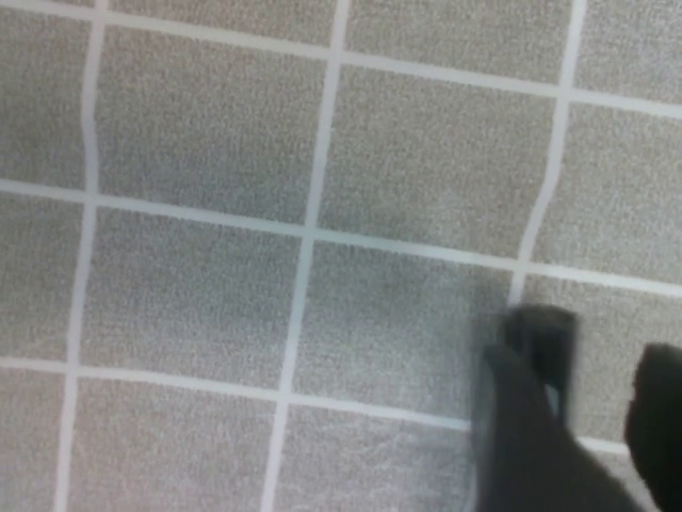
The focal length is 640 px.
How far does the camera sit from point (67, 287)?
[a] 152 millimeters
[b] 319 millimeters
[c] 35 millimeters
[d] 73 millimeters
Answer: [a] 152 millimeters
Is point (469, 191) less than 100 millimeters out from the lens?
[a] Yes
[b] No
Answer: [b] No
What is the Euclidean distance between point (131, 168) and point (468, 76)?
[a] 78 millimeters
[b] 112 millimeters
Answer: [a] 78 millimeters
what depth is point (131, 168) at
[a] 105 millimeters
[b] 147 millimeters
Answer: [b] 147 millimeters
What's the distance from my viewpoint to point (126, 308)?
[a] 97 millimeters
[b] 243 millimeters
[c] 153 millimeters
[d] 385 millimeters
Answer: [c] 153 millimeters
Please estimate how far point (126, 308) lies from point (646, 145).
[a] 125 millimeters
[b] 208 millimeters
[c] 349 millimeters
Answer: [a] 125 millimeters
